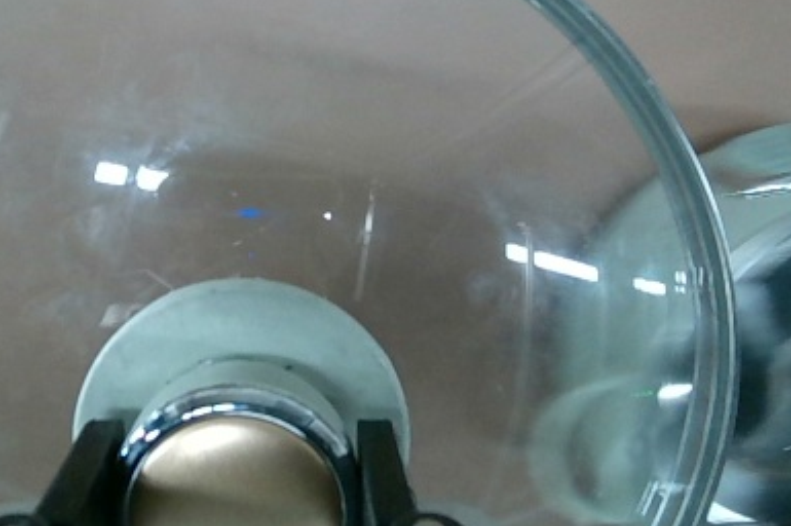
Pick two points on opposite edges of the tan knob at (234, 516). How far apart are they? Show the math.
Physical size: about 3.7 cm
Opposite edges: (128, 516), (342, 516)
Apparent size = 342 - 128 = 214 px
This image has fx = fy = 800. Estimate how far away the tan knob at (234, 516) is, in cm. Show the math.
Distance from the camera = focal length * physical size / apparent size = 800 * 3.7 / 214 = 13.8 cm
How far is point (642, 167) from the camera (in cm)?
19.6
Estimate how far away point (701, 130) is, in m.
0.439
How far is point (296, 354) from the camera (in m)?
0.159
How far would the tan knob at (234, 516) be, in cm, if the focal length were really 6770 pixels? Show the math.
Distance from the camera = focal length * physical size / apparent size = 6770 * 3.7 / 214 = 117.1 cm
